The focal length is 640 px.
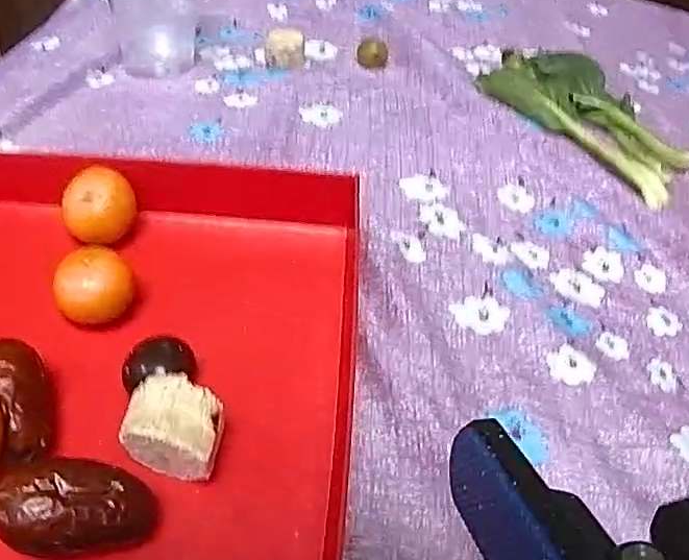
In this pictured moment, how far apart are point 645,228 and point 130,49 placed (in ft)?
1.163

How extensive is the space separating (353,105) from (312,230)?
0.137 m

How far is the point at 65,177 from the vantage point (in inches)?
11.57

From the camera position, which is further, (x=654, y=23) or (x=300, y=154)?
(x=654, y=23)

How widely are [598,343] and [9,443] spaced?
0.244m

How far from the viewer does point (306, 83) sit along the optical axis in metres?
0.428

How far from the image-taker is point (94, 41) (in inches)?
17.62

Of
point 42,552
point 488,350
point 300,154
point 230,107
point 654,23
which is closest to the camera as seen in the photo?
point 42,552

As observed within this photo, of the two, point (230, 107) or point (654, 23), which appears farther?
point (654, 23)

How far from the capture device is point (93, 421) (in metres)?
0.218

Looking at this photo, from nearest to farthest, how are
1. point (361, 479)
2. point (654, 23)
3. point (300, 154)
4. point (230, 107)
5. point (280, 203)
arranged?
point (361, 479) < point (280, 203) < point (300, 154) < point (230, 107) < point (654, 23)

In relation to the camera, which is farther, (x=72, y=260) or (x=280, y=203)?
(x=280, y=203)

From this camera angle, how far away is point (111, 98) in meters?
0.397

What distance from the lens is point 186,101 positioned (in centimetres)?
39.9

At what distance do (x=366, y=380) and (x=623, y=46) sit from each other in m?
0.494

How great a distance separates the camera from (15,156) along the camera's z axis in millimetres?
287

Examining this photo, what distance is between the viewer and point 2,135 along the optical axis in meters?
0.350

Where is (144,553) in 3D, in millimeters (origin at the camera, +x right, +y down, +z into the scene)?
(-60, 88, 184)

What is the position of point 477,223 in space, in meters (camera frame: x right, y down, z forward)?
(0.070, -0.028, 0.329)

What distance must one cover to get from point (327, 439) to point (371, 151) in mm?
197

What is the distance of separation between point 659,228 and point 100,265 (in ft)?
0.968

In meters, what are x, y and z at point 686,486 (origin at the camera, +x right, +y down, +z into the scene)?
(0.140, 0.082, 0.221)

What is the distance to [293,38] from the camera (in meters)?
0.438
